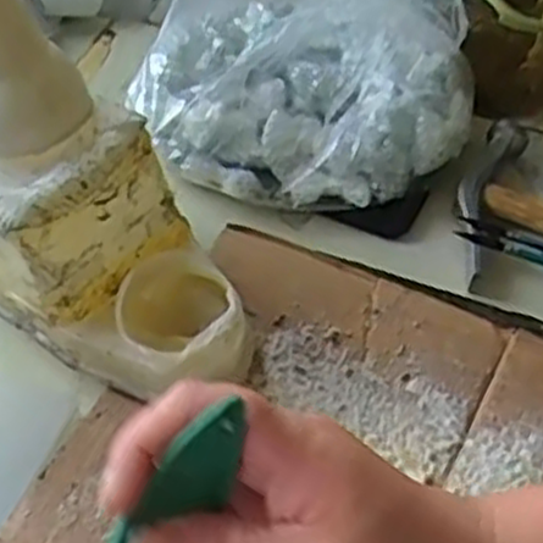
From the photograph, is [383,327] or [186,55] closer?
[383,327]

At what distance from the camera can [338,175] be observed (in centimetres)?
64.5

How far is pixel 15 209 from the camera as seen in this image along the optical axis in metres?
0.485

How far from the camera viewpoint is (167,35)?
2.211 ft

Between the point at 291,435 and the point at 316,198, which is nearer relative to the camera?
the point at 291,435

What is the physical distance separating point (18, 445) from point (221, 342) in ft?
0.436

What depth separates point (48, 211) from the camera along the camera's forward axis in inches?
19.21

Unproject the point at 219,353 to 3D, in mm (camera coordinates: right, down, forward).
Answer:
(-30, 46, 514)

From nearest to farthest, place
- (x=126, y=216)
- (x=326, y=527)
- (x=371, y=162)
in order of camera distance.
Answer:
(x=326, y=527) → (x=126, y=216) → (x=371, y=162)

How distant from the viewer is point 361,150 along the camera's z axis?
63.1 centimetres

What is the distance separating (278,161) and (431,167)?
107mm

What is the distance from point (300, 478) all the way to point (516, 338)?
1.032 ft

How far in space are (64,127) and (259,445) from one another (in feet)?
0.923

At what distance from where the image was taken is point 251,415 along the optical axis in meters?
0.289

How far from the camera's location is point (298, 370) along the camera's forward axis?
55.7 cm

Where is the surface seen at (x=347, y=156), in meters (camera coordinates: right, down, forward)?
(0.051, -0.077, 0.631)

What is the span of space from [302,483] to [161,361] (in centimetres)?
23.0

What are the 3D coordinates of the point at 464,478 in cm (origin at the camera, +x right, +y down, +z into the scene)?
(10.8, 11.6, 50.9)

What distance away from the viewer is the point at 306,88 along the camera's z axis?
2.199 ft

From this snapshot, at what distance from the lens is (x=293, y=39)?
2.165 feet

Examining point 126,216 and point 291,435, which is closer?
point 291,435

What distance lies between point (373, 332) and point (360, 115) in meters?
0.154

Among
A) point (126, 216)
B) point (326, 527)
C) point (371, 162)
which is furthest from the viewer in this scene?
point (371, 162)
